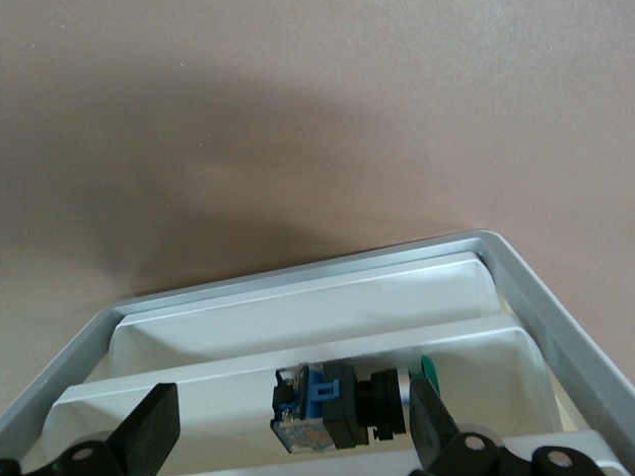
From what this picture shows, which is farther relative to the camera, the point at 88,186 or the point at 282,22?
the point at 88,186

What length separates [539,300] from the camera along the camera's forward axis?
174 millimetres

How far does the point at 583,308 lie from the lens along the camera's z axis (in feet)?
0.885

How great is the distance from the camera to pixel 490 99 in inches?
8.50

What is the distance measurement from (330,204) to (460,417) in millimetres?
141

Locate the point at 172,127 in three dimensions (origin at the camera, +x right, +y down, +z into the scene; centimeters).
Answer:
(-8.8, -6.7, 23.9)

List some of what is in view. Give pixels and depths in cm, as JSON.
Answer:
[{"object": "green-capped button", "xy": [344, 407], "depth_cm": 16.9}]

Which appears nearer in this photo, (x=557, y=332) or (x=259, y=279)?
(x=557, y=332)

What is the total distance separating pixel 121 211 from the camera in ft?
0.881

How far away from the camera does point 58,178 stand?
0.858ft

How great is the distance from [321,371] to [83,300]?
0.221m

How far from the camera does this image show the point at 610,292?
0.865 ft

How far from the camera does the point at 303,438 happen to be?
0.177 meters

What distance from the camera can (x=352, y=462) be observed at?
13.0 centimetres

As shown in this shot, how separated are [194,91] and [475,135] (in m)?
0.165

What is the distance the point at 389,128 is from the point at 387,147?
0.011 metres

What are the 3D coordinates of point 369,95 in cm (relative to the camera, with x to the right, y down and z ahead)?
(2.9, -8.0, 22.1)

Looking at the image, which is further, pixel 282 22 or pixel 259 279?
pixel 259 279
